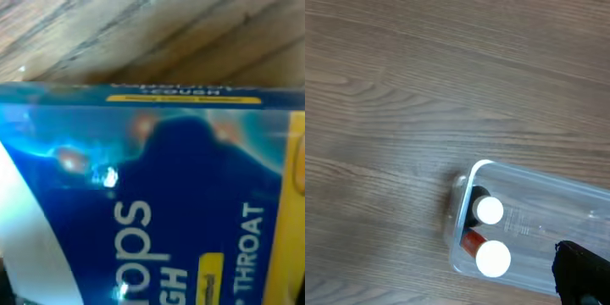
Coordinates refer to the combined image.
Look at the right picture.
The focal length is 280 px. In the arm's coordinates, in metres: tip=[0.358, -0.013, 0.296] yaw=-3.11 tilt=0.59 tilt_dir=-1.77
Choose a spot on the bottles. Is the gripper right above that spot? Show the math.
Bottles: at (490, 246)
Spot straight below the gripper: (389, 200)
Offset right in the picture ≈ 0.094 m
Offset up in the picture ≈ -0.037 m
Picture right, in the arm's axes = (cos(yaw), sin(yaw)) = (cos(-3.11), sin(-3.11)) = (-1.000, -0.032)
Picture up, in the arm's axes = (-sin(yaw), cos(yaw)) = (0.032, -1.000)
Move = offset right · picture right + offset up · picture up = 0.094 · (-1.000, -0.032) + (-0.037) · (0.032, -1.000) = (-0.095, 0.034) m
New position = tip + move = (0.358, -0.013) + (-0.095, 0.034) = (0.263, 0.021) m
Length of the move = √((-0.095)² + 0.034²) = 0.101 m
Lined up (within 0.02 m)? 0.101 ≥ 0.02, so no
